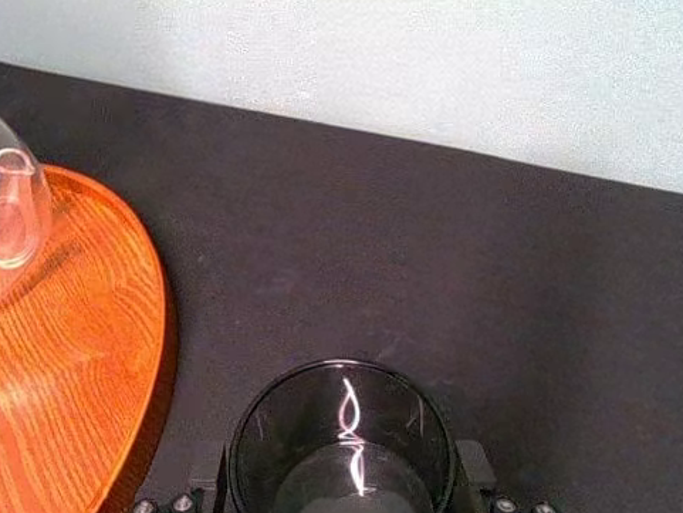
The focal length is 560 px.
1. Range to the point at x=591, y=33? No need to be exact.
approx. 0.28 metres
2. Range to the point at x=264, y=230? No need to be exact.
approx. 0.31 metres
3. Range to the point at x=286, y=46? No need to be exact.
approx. 0.36 metres
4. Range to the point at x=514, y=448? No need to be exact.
approx. 0.21 metres
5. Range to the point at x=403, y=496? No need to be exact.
approx. 0.18 metres
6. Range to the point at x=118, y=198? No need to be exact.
approx. 0.32 metres
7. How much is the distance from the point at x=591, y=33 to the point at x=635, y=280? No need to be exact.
approx. 0.12 metres
